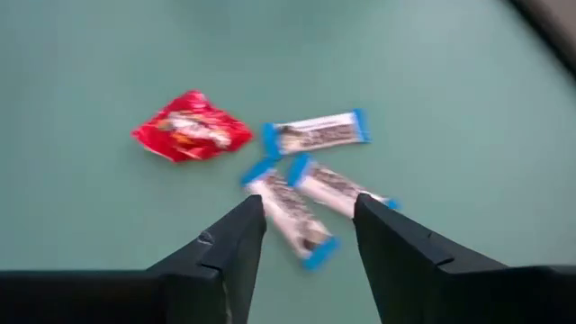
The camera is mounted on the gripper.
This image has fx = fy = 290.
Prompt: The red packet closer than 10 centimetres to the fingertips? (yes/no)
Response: No

